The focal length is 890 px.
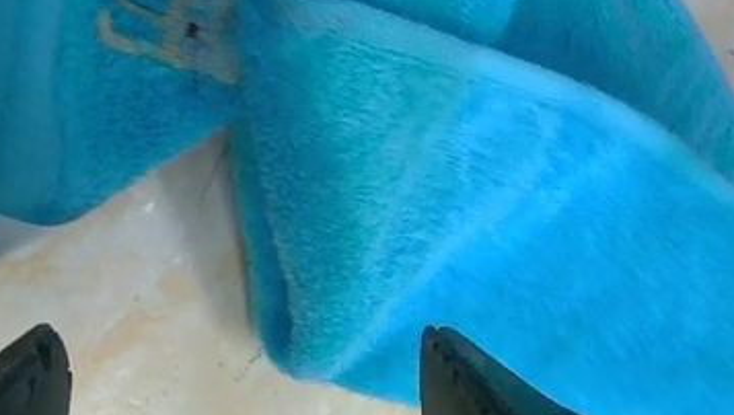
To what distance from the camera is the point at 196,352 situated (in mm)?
205

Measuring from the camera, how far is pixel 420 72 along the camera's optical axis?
0.532ft

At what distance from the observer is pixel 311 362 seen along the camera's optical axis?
0.19m

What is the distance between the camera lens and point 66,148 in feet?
0.49

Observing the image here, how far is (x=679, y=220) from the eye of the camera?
0.21 metres

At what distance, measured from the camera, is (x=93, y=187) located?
0.16 m

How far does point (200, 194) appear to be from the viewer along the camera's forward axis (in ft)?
0.61

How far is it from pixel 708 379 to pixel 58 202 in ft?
0.55

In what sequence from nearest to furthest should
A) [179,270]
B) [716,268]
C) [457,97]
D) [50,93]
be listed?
[50,93]
[457,97]
[179,270]
[716,268]

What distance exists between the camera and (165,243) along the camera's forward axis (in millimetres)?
186

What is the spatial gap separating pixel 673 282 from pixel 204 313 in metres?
0.11

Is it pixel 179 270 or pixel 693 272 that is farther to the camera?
pixel 693 272

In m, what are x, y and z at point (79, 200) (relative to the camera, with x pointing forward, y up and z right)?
(0.158, 0.001, -0.053)

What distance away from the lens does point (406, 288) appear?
19.6 cm

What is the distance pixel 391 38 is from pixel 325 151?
0.077 ft

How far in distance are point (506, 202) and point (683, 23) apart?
0.12 meters

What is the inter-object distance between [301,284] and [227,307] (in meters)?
0.03

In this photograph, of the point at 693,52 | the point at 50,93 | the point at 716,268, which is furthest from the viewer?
the point at 693,52

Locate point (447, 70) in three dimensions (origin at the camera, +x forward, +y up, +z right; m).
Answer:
(0.165, 0.025, 0.014)

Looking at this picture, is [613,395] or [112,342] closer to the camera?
[112,342]

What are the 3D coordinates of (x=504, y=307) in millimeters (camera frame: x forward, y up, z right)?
(217, -24, 32)

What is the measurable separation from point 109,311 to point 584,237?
10.9 cm

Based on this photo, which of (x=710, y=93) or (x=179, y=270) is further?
(x=710, y=93)
